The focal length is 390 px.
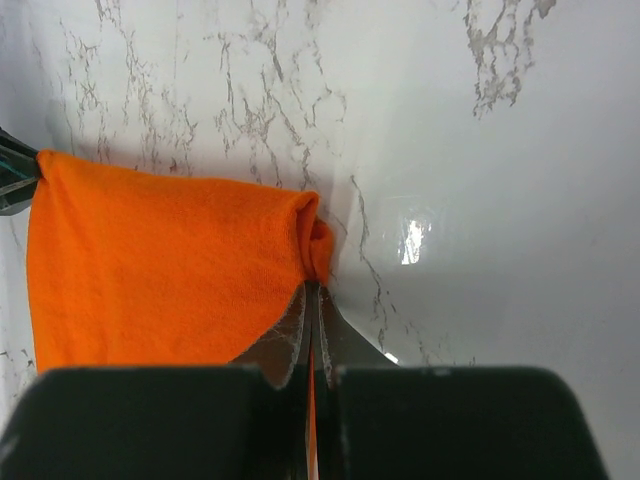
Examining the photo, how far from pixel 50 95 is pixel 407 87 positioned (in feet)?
0.908

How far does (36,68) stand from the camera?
0.943ft

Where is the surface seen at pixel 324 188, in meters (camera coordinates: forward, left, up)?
(0.148, -0.002, 0.020)

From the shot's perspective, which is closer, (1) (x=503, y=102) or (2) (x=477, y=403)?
(2) (x=477, y=403)

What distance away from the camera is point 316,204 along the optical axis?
146 millimetres

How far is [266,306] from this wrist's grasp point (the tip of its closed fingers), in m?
0.023

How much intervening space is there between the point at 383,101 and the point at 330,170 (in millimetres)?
31

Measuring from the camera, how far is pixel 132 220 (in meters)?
0.191

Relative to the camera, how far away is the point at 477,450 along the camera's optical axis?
0.030m

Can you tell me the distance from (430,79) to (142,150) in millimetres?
165

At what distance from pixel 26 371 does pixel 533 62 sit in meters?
0.491

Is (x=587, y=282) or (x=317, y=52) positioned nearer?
(x=587, y=282)

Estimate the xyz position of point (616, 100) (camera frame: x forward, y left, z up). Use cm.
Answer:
(9.4, -7.2, 3.4)

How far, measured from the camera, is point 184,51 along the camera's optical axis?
0.186 metres

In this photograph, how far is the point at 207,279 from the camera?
0.573 feet

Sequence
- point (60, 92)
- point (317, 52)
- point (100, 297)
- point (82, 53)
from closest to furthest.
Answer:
1. point (317, 52)
2. point (100, 297)
3. point (82, 53)
4. point (60, 92)

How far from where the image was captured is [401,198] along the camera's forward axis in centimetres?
13.0

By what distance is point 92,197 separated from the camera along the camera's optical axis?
0.204 m

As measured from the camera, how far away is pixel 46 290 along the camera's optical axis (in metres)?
0.247

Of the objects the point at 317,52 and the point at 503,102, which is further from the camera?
the point at 317,52

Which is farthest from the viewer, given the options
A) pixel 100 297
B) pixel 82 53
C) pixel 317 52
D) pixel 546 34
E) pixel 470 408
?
pixel 82 53

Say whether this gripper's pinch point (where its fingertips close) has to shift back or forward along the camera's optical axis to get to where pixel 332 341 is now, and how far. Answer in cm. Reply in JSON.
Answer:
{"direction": "back", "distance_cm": 5.7}

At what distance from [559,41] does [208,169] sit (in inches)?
5.69

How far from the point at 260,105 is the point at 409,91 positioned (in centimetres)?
6.6

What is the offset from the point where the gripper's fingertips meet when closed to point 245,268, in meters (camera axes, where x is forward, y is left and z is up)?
(0.012, 0.028, 0.009)

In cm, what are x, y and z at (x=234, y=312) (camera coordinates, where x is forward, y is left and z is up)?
(17.0, 3.6, -3.1)

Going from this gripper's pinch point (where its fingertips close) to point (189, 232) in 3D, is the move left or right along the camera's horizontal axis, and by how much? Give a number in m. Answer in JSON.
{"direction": "left", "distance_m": 0.055}
